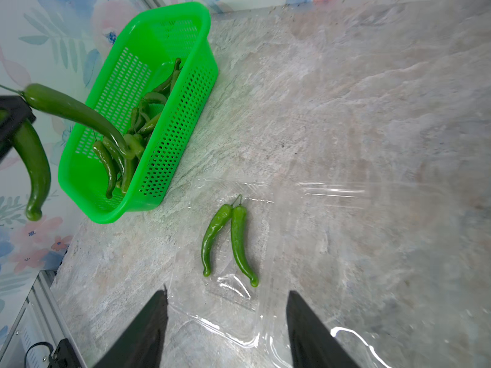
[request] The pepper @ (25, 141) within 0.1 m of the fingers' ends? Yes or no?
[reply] No
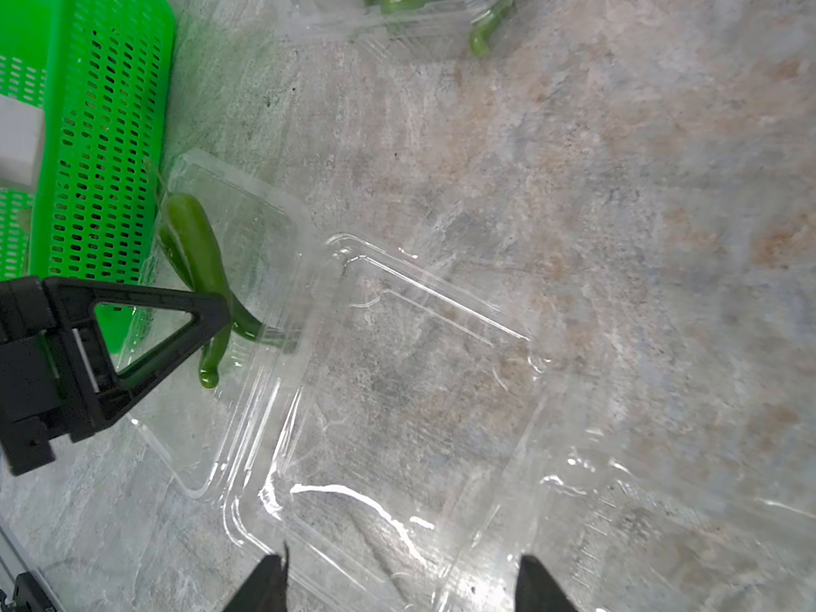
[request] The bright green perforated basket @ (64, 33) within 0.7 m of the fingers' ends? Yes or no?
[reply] Yes
